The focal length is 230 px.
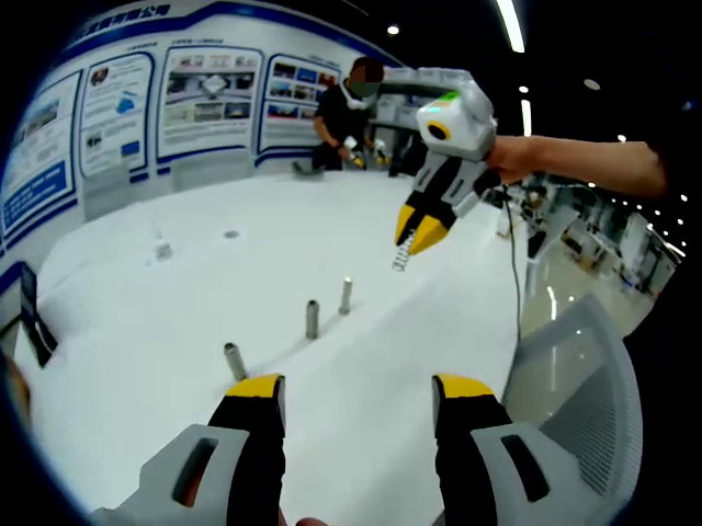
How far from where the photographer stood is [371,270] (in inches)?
17.66

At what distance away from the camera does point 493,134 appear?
0.618 feet

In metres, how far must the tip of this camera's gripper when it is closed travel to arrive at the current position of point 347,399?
0.13

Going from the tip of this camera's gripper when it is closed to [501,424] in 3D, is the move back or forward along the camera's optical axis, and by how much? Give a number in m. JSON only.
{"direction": "back", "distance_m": 0.062}

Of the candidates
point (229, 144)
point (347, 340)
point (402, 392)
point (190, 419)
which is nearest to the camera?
point (190, 419)

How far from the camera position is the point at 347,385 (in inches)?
9.28

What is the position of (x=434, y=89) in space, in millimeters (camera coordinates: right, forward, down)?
(851, 1814, -1897)

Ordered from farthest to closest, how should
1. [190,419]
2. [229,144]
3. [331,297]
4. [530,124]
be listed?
[530,124] > [229,144] > [331,297] > [190,419]

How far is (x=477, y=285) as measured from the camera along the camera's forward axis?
0.46 m

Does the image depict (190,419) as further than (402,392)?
No

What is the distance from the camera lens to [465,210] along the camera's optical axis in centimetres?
22.0

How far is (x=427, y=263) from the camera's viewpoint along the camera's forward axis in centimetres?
50.9

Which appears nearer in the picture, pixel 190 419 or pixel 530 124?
pixel 190 419

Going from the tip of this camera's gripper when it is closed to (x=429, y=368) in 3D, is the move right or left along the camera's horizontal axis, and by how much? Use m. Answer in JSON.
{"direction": "right", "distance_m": 0.092}

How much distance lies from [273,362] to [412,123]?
108.20 inches

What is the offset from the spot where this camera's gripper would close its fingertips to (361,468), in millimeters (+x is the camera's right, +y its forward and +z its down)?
(3, 40, 125)

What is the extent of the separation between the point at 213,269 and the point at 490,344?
49.3 centimetres

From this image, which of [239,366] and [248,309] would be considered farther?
[248,309]

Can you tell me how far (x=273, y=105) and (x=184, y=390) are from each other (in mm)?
2448

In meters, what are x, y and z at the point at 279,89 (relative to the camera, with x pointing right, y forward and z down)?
(-0.743, 1.707, -1.771)

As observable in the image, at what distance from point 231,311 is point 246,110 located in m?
2.18

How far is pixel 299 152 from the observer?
2.35m

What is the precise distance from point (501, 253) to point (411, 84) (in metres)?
2.29

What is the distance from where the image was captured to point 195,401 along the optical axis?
0.17m

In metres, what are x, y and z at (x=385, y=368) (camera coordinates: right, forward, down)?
(0.038, 0.262, 0.121)

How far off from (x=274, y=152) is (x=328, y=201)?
1792 mm

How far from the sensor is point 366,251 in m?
0.51
